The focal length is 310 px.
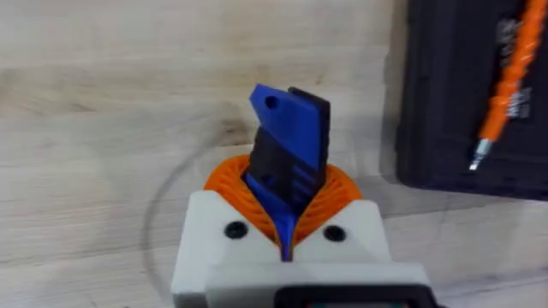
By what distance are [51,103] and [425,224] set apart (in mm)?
398

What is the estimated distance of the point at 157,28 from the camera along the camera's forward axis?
0.311 metres

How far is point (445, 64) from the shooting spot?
11.14 inches

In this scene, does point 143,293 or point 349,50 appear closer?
point 143,293

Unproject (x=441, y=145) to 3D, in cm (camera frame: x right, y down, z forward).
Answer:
(14.6, -0.4, 28.0)

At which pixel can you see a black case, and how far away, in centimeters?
[467, 95], 28.3 centimeters

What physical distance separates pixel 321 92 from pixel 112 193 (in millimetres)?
231

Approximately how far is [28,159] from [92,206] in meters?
0.072

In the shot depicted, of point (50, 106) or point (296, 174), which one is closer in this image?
point (296, 174)

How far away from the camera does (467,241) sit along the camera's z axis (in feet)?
1.134

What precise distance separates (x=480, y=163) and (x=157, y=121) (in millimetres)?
305

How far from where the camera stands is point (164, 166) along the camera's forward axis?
1.012 feet

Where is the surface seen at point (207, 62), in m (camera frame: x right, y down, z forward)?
(-0.071, -0.088, 0.317)

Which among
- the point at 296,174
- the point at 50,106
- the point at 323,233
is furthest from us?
the point at 50,106

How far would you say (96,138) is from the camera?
301 millimetres

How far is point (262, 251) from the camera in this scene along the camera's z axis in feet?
0.405

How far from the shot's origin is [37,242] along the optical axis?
0.954 feet

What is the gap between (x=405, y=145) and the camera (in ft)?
1.025
